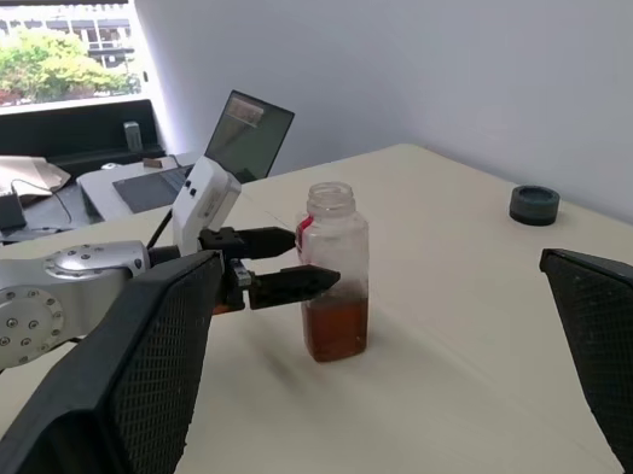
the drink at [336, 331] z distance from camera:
40.3 cm
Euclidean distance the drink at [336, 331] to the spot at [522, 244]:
30.3 cm
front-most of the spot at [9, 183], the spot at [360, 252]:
the spot at [360, 252]
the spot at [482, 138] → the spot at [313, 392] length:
54.1 cm
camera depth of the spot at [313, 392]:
38.8 cm
